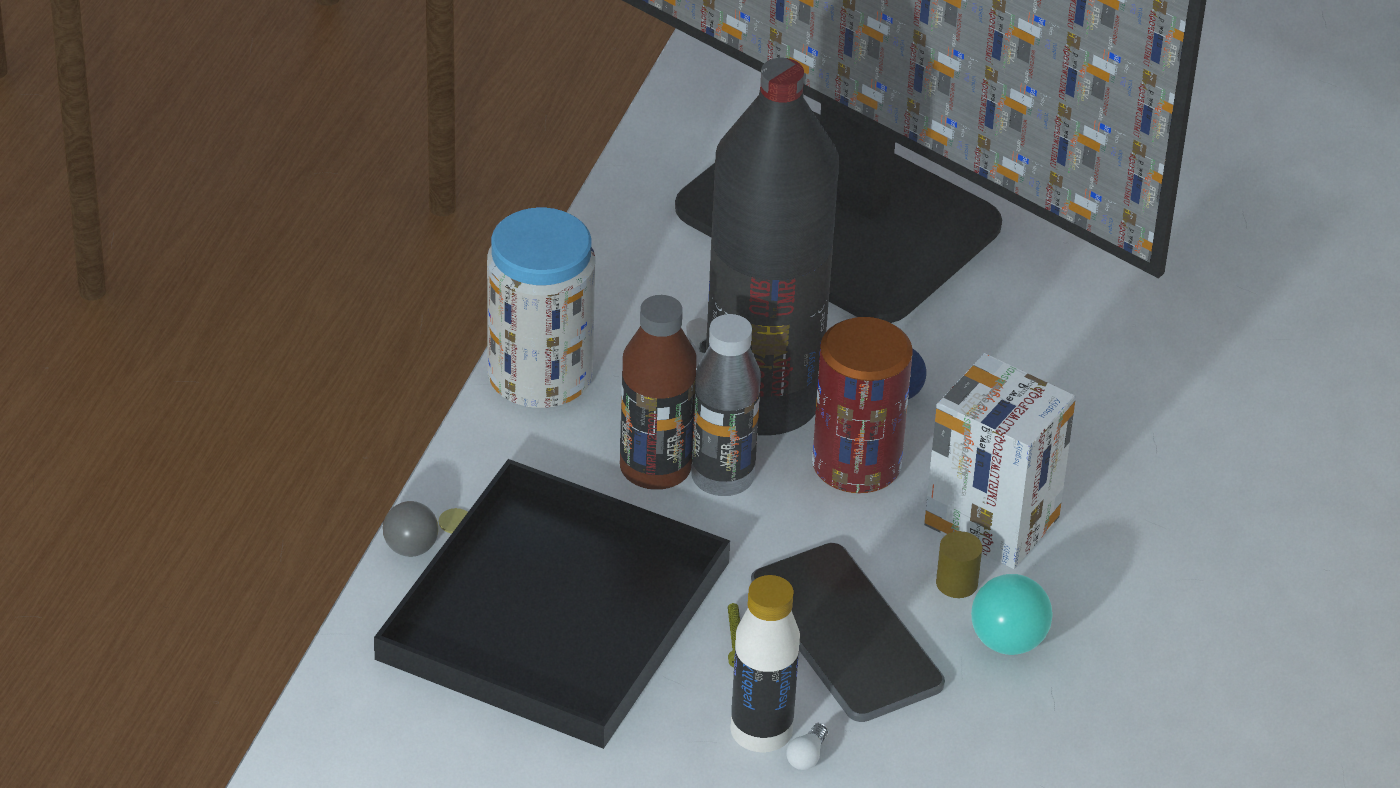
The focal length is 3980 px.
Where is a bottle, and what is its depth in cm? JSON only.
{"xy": [658, 398], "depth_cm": 284.8}
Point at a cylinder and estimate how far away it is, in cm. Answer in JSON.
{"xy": [959, 564], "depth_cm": 281.8}
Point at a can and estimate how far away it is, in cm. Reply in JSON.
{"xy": [861, 404], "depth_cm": 284.8}
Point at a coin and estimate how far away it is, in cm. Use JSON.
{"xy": [451, 519], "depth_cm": 287.9}
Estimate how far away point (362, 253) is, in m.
4.137
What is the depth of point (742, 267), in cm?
284.9
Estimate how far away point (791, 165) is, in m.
2.791
